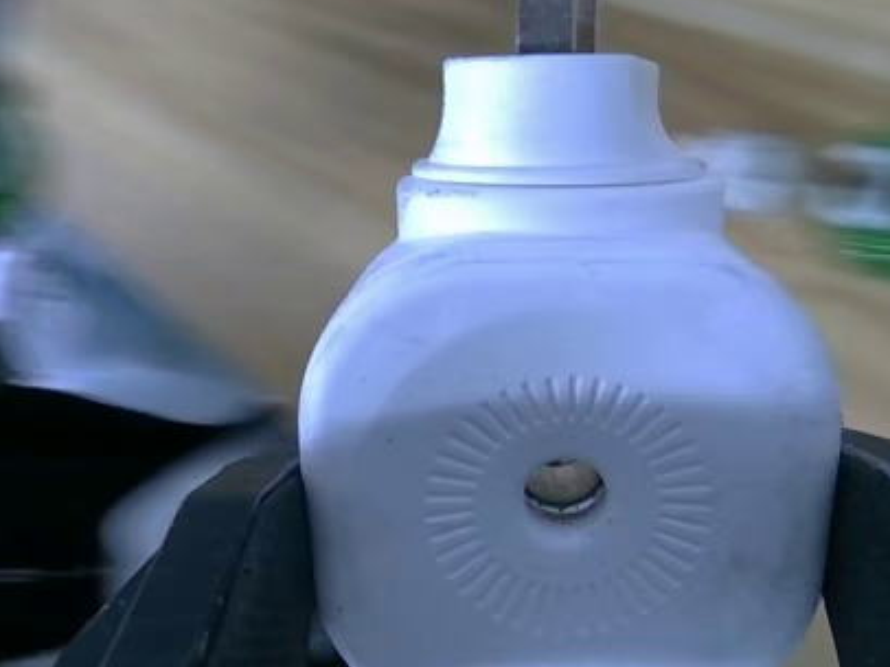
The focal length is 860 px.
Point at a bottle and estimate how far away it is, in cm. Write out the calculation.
Pixel: (568, 411)
Edges: (303, 387), (836, 387)
Apparent span = 836 − 303 = 533 px
Actual span ≈ 5.4 cm
Depth = focal length × actual span / apparent span = 860 × 5.4 / 533 = 8.7 cm
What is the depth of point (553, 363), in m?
0.083
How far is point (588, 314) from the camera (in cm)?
8.1
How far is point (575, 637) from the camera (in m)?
0.092
